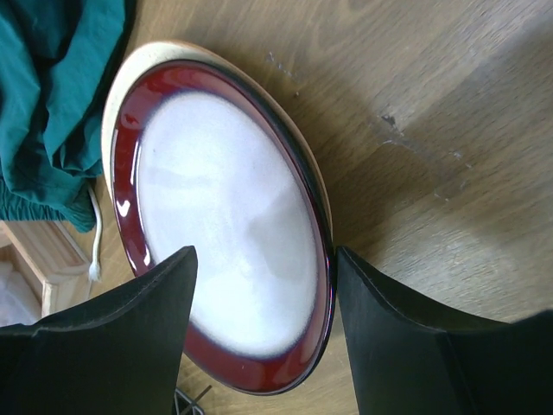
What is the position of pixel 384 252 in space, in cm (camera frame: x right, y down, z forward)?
(5.7, 2.3, 18.2)

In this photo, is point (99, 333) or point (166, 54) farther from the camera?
point (166, 54)

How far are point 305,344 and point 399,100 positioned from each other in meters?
0.134

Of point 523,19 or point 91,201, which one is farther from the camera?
point 91,201

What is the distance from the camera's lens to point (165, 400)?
0.107 metres

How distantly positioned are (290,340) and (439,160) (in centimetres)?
13.1

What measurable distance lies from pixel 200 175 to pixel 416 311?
0.173m

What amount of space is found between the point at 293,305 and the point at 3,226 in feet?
1.324

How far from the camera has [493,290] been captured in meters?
0.156

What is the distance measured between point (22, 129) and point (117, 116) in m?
0.105

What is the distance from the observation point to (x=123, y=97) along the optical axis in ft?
0.718

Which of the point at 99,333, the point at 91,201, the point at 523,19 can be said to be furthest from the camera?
the point at 91,201

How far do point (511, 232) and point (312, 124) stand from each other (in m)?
0.105

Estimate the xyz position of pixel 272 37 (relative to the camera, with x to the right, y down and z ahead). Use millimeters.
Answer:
(-3, -91, 178)

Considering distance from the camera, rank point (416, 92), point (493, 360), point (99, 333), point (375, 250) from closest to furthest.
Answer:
point (493, 360), point (99, 333), point (416, 92), point (375, 250)

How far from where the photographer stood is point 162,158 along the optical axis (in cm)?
23.7

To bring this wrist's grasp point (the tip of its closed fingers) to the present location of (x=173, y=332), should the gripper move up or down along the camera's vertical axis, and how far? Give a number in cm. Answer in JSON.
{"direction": "down", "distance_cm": 2.2}

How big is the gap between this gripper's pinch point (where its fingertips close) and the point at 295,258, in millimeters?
45

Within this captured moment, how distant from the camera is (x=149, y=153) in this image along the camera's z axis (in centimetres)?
24.2

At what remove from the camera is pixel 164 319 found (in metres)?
0.107

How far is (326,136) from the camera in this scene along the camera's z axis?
0.179 meters

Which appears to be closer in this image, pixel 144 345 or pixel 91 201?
pixel 144 345

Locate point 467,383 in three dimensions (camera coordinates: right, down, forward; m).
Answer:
(0.028, 0.026, 0.050)

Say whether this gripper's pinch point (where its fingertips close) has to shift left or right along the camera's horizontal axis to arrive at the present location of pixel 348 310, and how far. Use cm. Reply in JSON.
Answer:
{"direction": "right", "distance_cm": 3.1}

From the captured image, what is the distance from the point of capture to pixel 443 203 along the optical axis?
0.156 meters

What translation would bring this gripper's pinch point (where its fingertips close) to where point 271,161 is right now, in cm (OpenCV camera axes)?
(0.2, -4.5, 3.2)

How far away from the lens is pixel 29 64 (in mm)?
240
